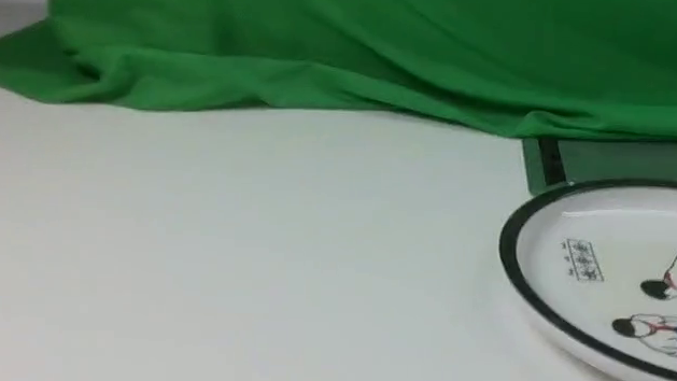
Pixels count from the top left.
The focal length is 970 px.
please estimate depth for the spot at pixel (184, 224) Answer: 0.503 meters
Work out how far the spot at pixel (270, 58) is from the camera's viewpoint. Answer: 0.654 meters
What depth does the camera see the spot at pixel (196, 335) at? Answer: 0.418 meters
